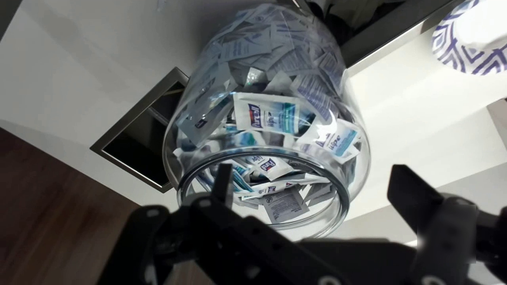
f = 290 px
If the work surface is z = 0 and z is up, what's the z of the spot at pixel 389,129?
0.0 centimetres.
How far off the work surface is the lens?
41.3 centimetres.
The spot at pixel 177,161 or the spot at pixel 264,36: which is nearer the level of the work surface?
The spot at pixel 264,36.
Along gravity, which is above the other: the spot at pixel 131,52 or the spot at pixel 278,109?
The spot at pixel 278,109.
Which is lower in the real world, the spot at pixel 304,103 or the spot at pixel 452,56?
The spot at pixel 452,56.
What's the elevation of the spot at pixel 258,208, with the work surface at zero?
18.6 centimetres.
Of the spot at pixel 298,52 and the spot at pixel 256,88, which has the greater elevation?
The spot at pixel 256,88.
